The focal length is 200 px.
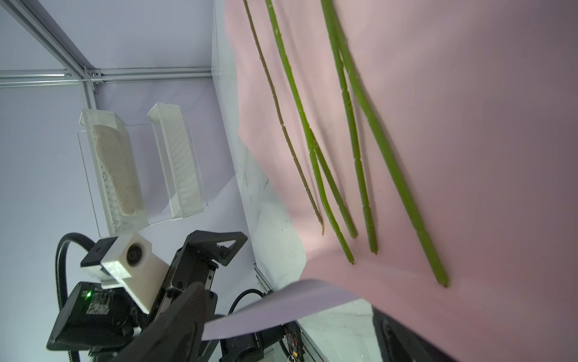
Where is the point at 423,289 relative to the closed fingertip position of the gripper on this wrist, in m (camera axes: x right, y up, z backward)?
(0.090, -0.019, -0.037)

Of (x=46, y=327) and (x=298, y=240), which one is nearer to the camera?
(x=298, y=240)

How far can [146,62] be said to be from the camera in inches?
26.73

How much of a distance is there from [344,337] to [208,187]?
0.642 meters

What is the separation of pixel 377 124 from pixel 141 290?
27.2cm

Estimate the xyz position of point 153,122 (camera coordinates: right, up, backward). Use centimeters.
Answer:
(-44.4, 16.6, -68.7)

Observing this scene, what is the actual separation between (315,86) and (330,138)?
0.160 feet

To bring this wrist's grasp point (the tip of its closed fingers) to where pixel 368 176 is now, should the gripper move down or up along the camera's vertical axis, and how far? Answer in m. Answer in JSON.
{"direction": "up", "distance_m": 0.049}

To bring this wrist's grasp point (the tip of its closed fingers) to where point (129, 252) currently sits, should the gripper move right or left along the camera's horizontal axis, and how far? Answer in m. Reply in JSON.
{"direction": "left", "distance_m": 0.154}

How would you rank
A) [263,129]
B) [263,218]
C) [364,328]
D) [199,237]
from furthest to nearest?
[263,218]
[263,129]
[199,237]
[364,328]

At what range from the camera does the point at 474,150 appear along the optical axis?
0.094m

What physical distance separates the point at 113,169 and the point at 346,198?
2.068 ft

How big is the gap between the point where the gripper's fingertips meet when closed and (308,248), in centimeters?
19.8

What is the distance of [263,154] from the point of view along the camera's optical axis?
0.384m

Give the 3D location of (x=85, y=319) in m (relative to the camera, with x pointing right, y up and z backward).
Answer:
(-0.225, -0.151, -0.228)

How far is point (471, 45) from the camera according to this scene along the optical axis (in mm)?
87

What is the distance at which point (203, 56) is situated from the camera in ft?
2.326

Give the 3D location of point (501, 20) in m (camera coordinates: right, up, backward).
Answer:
(0.083, 0.056, -0.078)

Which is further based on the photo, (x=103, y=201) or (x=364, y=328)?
(x=103, y=201)

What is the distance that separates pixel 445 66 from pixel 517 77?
2.6 cm

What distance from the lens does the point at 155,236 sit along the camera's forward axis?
687mm

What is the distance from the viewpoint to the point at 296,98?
0.667 ft

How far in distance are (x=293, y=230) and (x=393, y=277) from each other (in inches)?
7.45

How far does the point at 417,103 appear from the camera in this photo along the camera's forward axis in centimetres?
11.2

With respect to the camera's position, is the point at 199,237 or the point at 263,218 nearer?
the point at 199,237

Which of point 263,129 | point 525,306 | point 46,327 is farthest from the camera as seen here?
point 46,327

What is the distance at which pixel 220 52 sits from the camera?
1.779 ft
